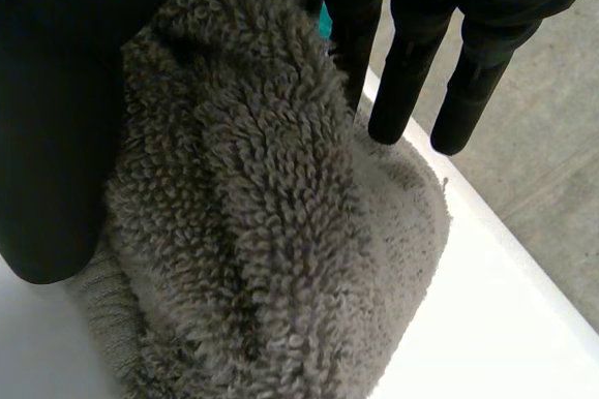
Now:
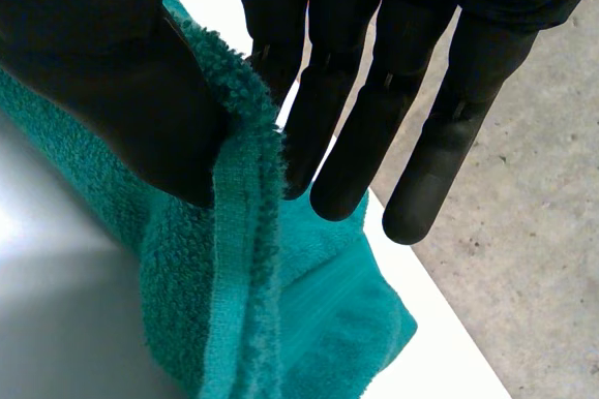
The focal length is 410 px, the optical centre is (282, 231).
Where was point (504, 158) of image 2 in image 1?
out of view
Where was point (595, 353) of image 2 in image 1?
out of view
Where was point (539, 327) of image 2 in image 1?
out of view
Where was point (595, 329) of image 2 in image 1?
out of view
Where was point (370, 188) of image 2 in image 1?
[526, 249]
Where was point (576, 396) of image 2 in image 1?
out of view
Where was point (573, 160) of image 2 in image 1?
out of view
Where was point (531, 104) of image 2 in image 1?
out of view
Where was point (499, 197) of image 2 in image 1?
out of view
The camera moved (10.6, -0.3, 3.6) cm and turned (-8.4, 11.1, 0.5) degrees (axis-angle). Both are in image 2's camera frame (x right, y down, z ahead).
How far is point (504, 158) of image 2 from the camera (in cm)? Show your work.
In image 1: out of view, so can't triangulate
Depth ≈ 53.2 cm
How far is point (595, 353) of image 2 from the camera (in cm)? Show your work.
In image 1: out of view, so can't triangulate
Depth ≈ 49.1 cm
